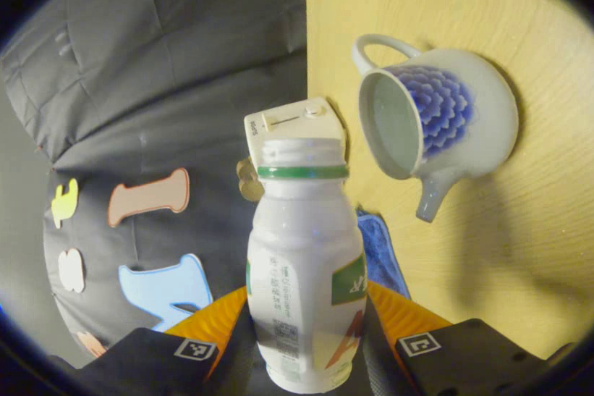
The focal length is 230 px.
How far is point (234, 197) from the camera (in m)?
0.561
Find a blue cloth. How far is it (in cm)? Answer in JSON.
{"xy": [385, 274], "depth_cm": 31.5}
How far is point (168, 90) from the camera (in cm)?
52.0
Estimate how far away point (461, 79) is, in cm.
8.2
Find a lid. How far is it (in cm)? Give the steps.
Position in the image: (295, 157)
Endpoints: (261, 158), (343, 158)
Apparent size = 343 - 261 = 82 px
Actual size ≈ 3.4 cm
Distance = focal length * actual size / apparent size = 230 * 3.4 / 82 = 9.5 cm
